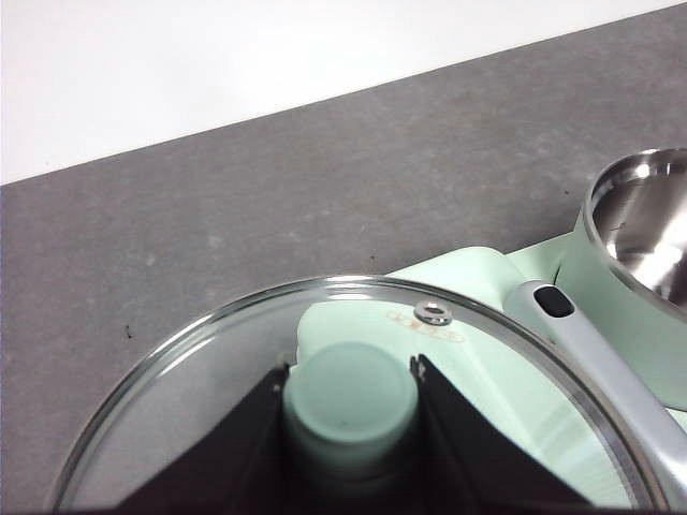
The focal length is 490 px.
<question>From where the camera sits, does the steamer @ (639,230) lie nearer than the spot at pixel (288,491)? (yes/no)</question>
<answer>No</answer>
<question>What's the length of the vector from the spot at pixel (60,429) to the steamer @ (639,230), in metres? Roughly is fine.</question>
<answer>About 0.46 m</answer>
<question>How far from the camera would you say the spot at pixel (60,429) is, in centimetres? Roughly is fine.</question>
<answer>About 38 cm</answer>
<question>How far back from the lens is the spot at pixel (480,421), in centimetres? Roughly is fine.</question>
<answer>About 9 cm</answer>
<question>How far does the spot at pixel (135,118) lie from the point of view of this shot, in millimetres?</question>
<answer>About 586 mm</answer>
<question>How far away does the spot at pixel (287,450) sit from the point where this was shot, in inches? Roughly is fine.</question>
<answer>About 4 in</answer>
